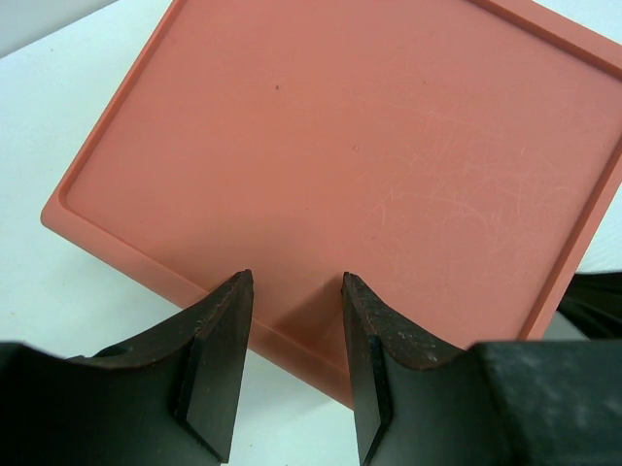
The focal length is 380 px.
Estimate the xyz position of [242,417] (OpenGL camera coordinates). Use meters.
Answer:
(-0.055, -0.140, -0.287)

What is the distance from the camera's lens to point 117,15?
1.020 ft

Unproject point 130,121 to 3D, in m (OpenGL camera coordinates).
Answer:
(-0.078, 0.047, -0.160)

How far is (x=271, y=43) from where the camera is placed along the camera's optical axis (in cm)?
16.3

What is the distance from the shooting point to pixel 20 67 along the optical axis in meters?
0.31

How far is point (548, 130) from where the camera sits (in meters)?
0.16

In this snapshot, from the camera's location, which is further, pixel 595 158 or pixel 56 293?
pixel 56 293

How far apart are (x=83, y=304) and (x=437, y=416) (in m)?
0.32

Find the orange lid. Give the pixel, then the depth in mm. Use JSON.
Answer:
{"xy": [360, 175], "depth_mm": 157}

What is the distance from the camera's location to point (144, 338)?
8.4 cm

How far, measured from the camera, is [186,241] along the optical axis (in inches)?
6.10

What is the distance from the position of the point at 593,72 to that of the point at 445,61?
0.06 metres

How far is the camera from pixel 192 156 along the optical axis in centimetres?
15.8

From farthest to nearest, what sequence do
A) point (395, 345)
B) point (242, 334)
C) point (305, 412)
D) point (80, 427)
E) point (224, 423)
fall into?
point (305, 412)
point (242, 334)
point (224, 423)
point (395, 345)
point (80, 427)

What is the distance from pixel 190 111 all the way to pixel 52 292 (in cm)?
22.6

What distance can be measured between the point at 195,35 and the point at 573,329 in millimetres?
299

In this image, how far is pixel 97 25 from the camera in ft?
1.02
